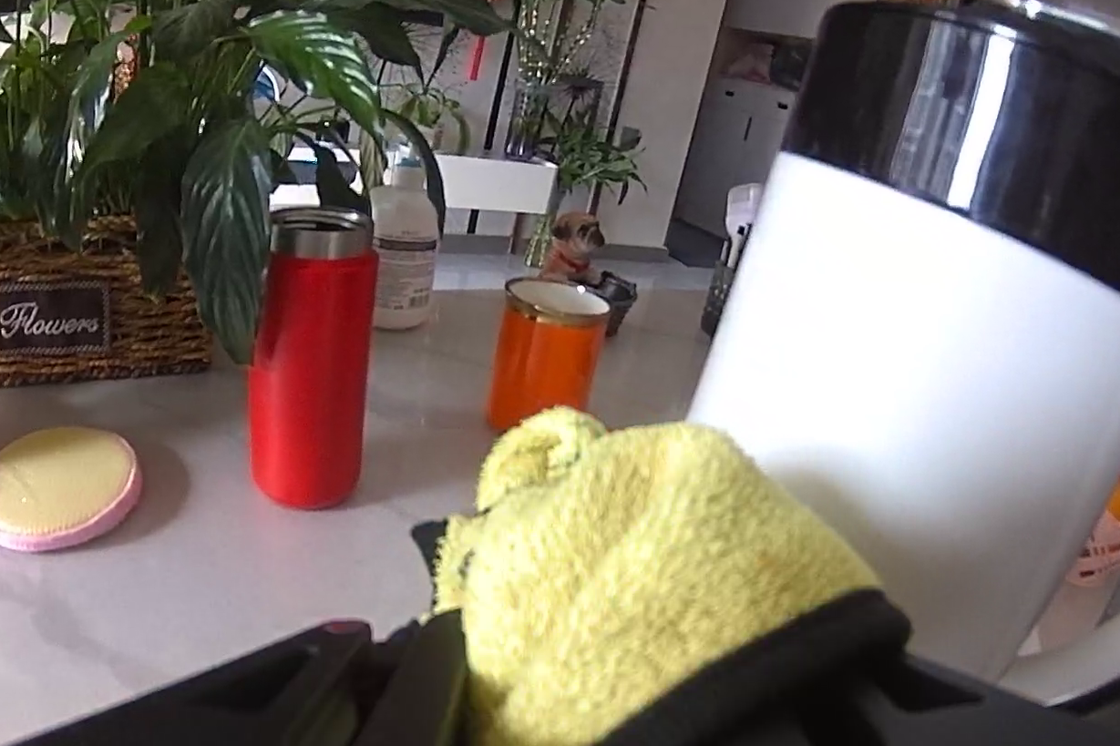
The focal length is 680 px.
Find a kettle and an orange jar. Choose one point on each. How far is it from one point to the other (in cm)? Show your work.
Kettle: pixel (987, 244), depth: about 10.8 cm
Orange jar: pixel (551, 331), depth: about 44.4 cm
Offset across the image: about 10.3 cm
Depth offset = 44.4 - 10.8 = 33.6 cm
Distance = sqrt(offset across the image^2 + depth offset^2) = sqrt(10.3^2 + 33.6^2) = 35.1 cm
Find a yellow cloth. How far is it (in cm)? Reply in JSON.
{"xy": [612, 561], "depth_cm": 8.1}
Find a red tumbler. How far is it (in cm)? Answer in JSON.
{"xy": [313, 339], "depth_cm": 31.0}
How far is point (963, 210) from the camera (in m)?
0.109
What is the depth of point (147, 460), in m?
0.354
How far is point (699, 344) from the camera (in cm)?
75.6
